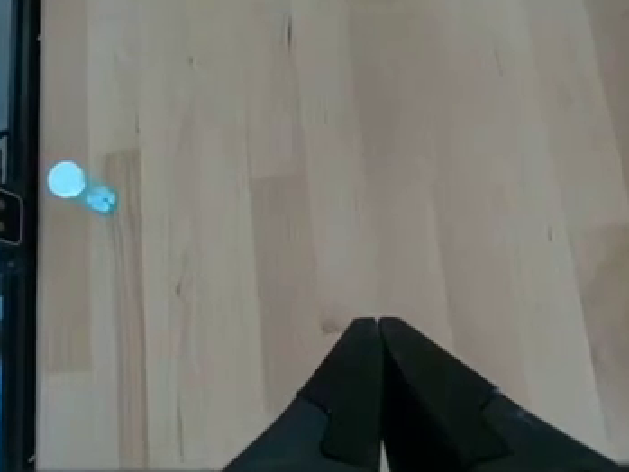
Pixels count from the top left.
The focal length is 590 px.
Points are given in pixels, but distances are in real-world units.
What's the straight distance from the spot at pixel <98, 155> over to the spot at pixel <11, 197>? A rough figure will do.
About 0.08 m.
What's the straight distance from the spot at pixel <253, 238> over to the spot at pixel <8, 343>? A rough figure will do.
About 0.22 m.
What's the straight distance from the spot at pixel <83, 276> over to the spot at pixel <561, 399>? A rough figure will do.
About 0.38 m.
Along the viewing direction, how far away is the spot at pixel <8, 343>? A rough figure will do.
About 0.47 m.
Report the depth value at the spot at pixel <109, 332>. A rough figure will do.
About 0.47 m.
